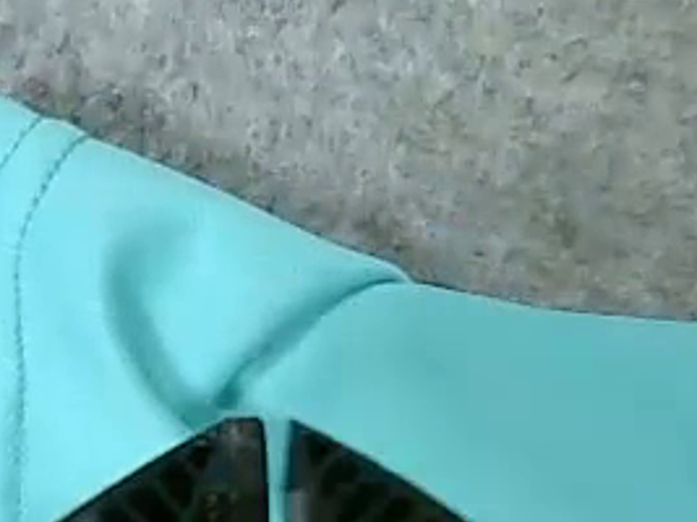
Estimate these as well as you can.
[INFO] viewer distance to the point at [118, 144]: 19.4 centimetres
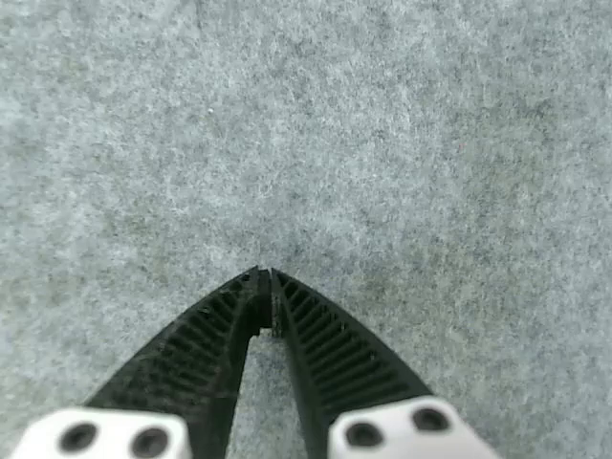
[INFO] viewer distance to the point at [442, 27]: 15.6 centimetres
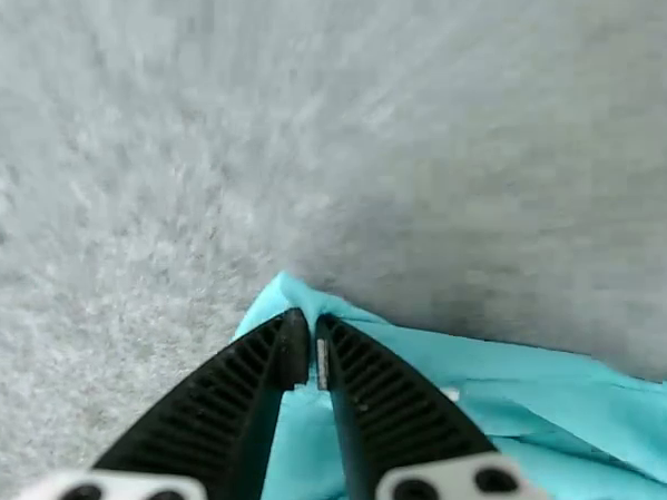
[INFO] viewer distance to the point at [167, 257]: 16.4 centimetres
